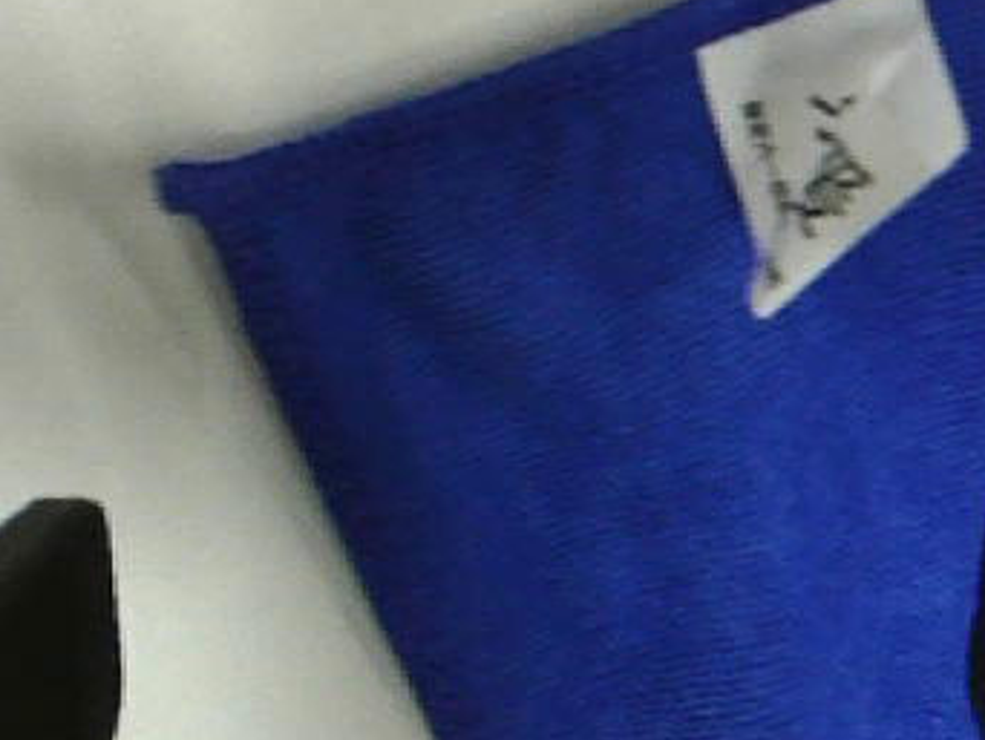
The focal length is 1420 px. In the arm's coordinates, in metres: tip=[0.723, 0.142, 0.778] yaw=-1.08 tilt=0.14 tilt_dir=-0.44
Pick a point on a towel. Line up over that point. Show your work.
Towel: pixel (660, 528)
Where the gripper would land: (493, 379)
Error right in the picture: about 0.021 m
Error up in the picture: about -0.020 m
Picture right, in the arm's axes = (cos(yaw), sin(yaw)) = (cos(-1.08), sin(-1.08)) = (0.471, -0.882)
Picture up, in the arm's axes = (-sin(yaw), cos(yaw)) = (0.882, 0.471)
Move = error right * picture right + error up * picture up = 0.021 * (0.471, -0.882) + (-0.020) * (0.882, 0.471) = (-0.008, -0.028) m
New position = tip + move = (0.723, 0.142) + (-0.008, -0.028) = (0.715, 0.114) m
Length of the move = sqrt((-0.008)^2 + (-0.028)^2) = 0.029 m
Lined up to begin with (within 0.02 m)? 0.029 >= 0.02, so no
